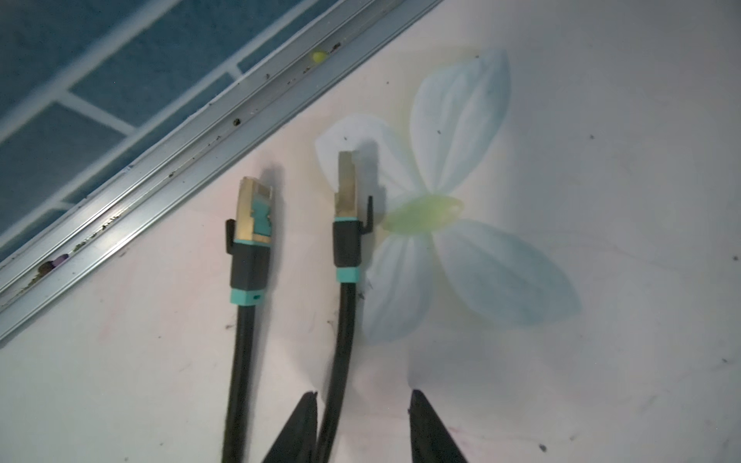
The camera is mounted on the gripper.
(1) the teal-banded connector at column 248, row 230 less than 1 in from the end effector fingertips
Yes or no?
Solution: No
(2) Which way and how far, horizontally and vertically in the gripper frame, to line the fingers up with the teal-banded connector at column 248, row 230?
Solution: Left by 1.7 in; up by 1.9 in
